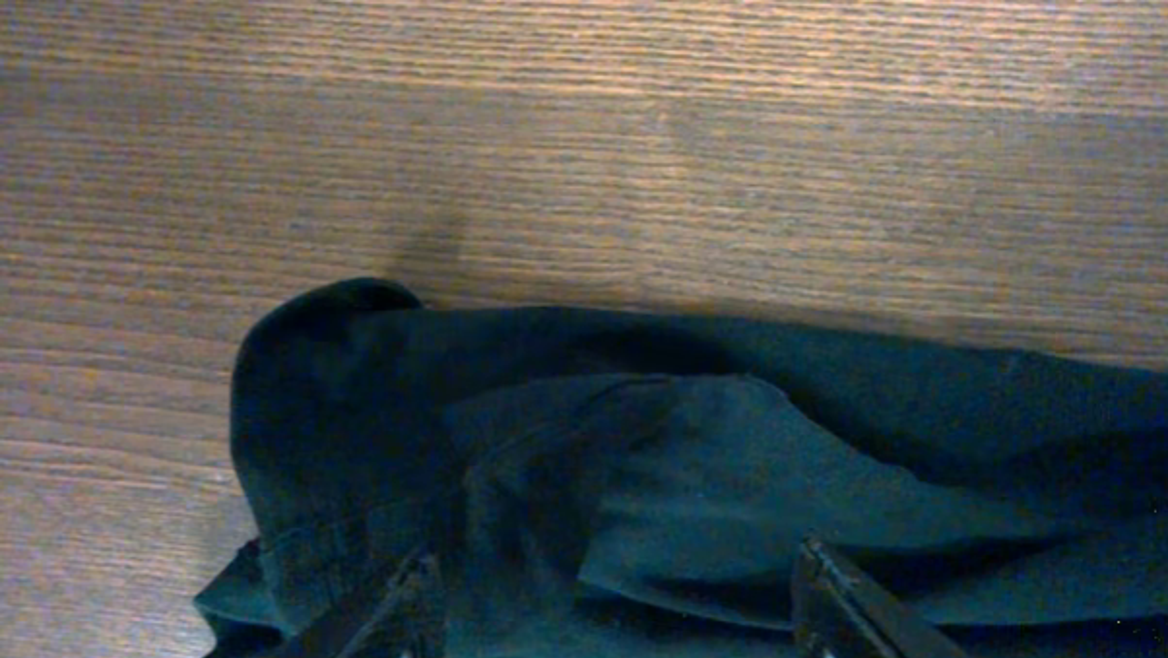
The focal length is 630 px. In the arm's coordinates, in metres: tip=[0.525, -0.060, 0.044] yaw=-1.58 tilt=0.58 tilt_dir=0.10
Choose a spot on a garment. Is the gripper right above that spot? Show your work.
Garment: pixel (602, 455)
Where the gripper would land: (631, 528)
Error right in the image: about -0.005 m
Error up in the image: about 0.016 m
Image right, in the arm's axes = (cos(yaw), sin(yaw)) = (cos(-1.58), sin(-1.58)) = (-0.009, -1.000)
Image up, in the arm's axes = (-sin(yaw), cos(yaw)) = (1.000, -0.009)
Move = error right * image right + error up * image up = -0.005 * (-0.009, -1.000) + 0.016 * (1.000, -0.009) = (0.016, 0.005) m
Goal = tip + move = (0.525, -0.060) + (0.016, 0.005) = (0.541, -0.055) m
Length of the move = sqrt(0.016^2 + 0.005^2) = 0.017 m
Lined up (within 0.02 m)? 0.017 < 0.02, so yes
